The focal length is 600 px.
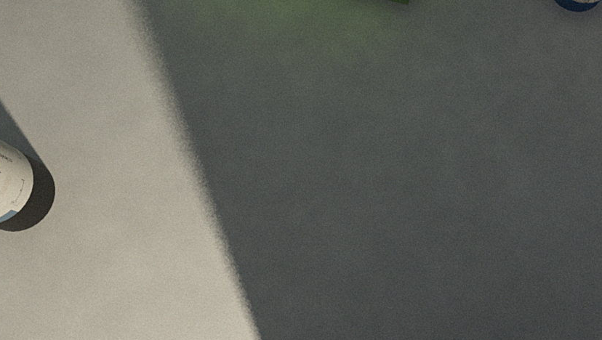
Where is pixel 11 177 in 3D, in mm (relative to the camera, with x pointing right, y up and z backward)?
(-195, -5, -404)

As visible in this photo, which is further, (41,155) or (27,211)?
(41,155)

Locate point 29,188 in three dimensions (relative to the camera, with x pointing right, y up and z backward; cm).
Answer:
(-19.5, -1.3, -43.0)

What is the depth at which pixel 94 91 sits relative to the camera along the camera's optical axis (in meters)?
0.494

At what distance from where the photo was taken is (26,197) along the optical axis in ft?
1.409

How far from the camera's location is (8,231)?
467 millimetres

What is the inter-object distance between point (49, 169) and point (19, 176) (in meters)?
0.064

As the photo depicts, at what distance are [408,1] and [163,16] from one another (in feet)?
0.684

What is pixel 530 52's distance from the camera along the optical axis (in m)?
0.499

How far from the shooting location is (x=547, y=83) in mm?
493

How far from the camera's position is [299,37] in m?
0.504

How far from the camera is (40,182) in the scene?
1.469ft

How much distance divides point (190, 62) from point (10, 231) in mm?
195

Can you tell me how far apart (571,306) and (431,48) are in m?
0.231

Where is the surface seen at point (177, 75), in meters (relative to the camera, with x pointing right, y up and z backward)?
(-0.103, 0.079, -0.497)

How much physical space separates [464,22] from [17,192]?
1.229 feet

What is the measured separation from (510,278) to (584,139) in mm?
130

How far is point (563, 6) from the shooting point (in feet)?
1.661

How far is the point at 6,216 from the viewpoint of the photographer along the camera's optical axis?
42.4 centimetres

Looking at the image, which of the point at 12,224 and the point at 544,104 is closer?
the point at 12,224

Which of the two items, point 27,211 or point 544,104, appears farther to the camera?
point 544,104
